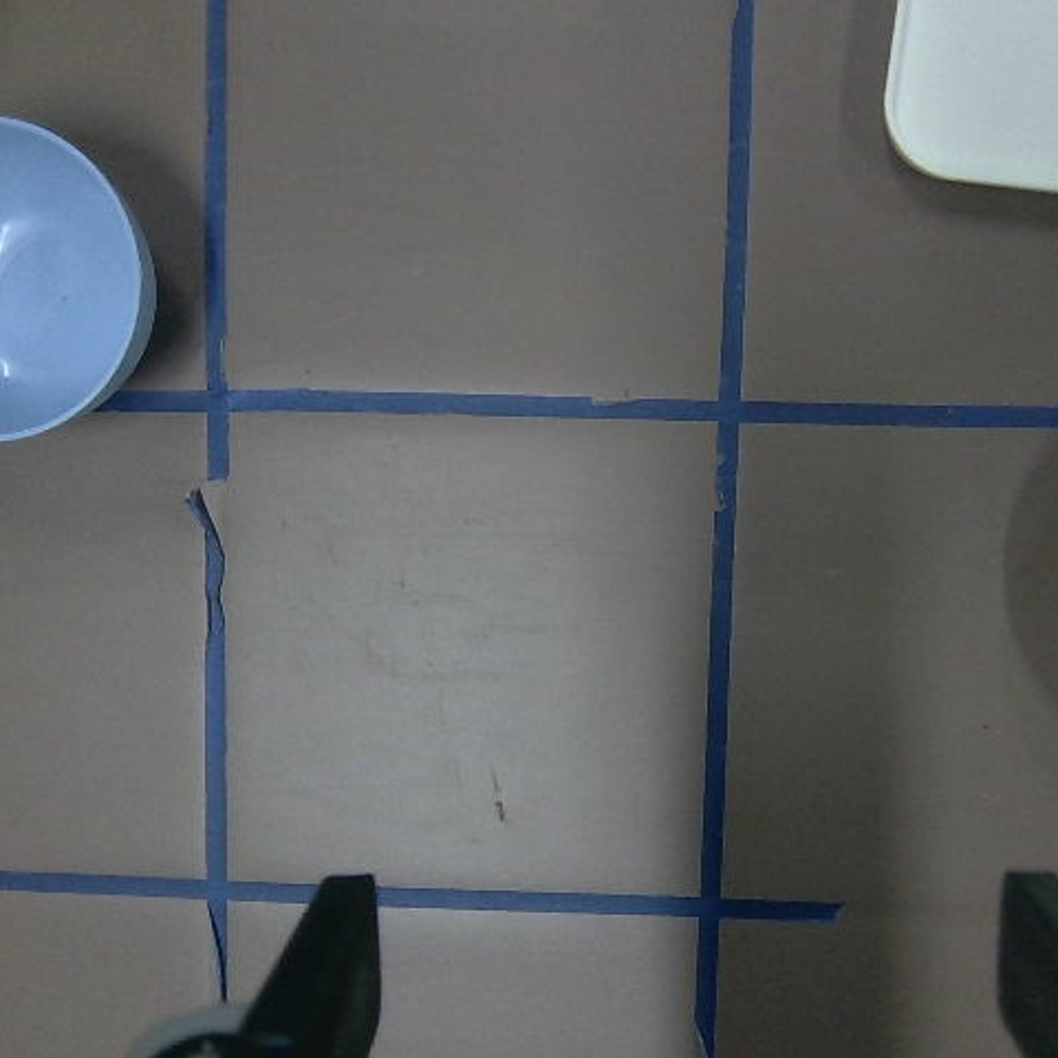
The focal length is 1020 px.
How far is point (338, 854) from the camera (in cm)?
49.4
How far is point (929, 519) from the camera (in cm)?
47.6
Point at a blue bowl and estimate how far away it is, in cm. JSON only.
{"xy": [12, 274], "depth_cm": 46.7}
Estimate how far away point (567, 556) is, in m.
0.481
